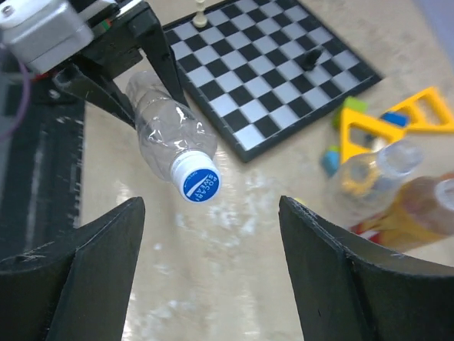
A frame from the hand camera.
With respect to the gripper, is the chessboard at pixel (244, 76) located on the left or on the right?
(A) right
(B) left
(A) right
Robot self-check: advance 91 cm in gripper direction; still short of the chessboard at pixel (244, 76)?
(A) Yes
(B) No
(B) No
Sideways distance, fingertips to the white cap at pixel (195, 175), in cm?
Left by 1.1 cm.
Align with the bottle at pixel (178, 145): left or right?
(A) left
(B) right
(A) left
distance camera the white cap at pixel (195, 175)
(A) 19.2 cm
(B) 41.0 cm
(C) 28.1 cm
(A) 19.2 cm
